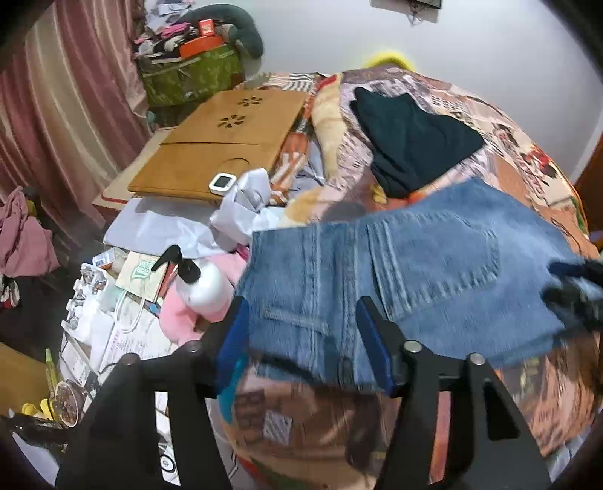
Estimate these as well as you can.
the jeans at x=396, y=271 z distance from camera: 187 millimeters.
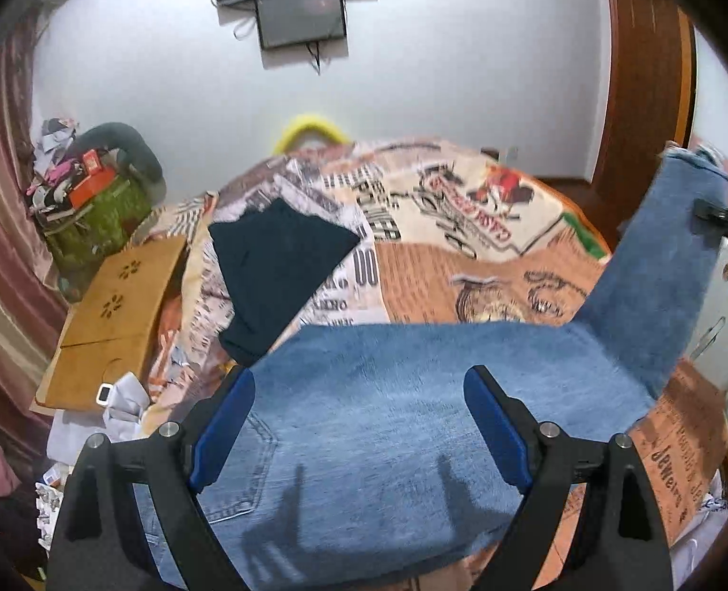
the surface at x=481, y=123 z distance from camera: 1436 millimeters.
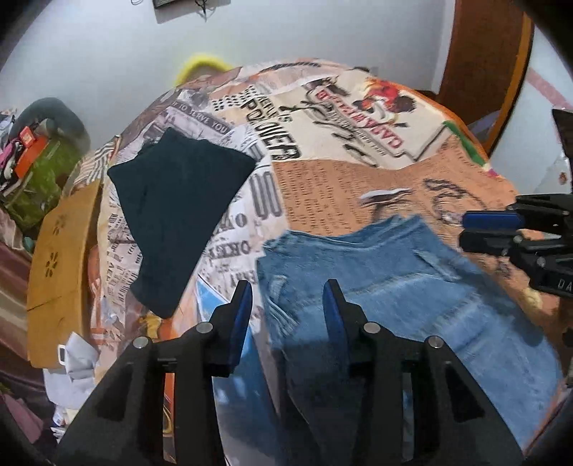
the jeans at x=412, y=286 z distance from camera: 136 millimeters.
